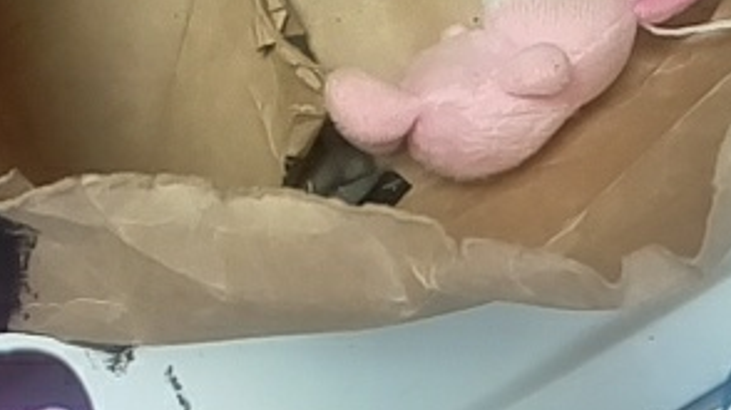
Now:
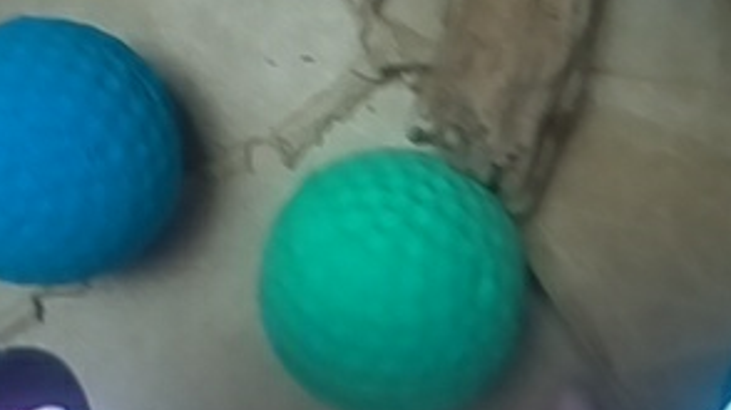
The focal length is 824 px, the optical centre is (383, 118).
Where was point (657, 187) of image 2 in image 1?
out of view
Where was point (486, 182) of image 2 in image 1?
out of view
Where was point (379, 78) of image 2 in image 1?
out of view
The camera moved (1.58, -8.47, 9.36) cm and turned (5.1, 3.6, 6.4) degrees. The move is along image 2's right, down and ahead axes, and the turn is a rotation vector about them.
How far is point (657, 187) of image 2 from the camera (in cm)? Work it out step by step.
Same point in image 1: out of view, so can't triangulate
Depth by eye: about 13.8 cm
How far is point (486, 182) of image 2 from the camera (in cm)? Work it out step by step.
Same point in image 1: out of view, so can't triangulate
Depth by eye: about 12.1 cm
